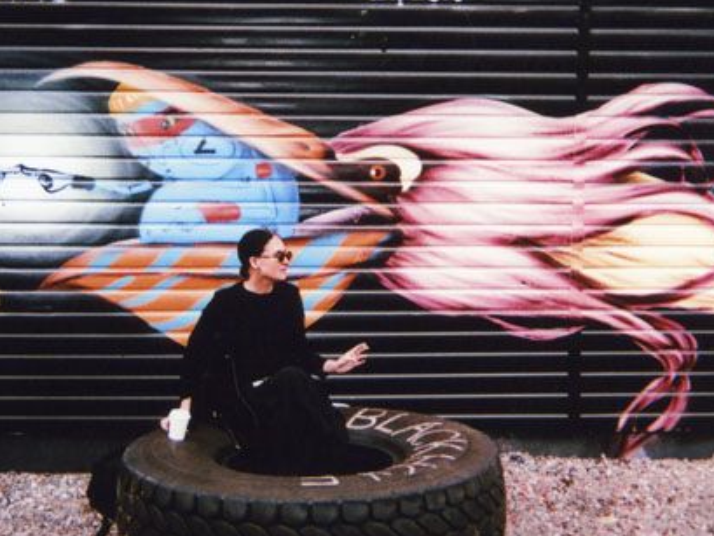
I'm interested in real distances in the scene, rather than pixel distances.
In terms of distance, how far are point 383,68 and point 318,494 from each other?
2.86m

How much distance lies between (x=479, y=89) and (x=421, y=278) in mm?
1189

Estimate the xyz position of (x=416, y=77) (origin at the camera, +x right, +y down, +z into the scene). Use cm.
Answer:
(35, -114, 515)

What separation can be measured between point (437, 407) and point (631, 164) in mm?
1890

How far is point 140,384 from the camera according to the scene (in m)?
5.05

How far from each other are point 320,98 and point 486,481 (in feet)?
8.38

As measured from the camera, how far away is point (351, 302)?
205 inches

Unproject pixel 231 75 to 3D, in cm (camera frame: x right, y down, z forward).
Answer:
(-75, -115, 501)

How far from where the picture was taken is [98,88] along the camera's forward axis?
4.93 meters

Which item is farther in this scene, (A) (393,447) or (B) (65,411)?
(B) (65,411)

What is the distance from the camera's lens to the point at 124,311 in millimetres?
5007

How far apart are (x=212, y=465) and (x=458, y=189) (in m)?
2.47

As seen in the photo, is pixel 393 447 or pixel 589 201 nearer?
pixel 393 447

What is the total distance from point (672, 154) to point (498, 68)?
119cm

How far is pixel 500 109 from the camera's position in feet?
17.2

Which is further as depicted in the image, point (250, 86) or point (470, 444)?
point (250, 86)

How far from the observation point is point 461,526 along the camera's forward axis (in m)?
3.37

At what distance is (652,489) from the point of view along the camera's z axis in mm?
4938

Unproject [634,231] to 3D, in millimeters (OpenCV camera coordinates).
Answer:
(1682, -223, 5347)

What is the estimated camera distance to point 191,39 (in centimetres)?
496

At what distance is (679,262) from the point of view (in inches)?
212
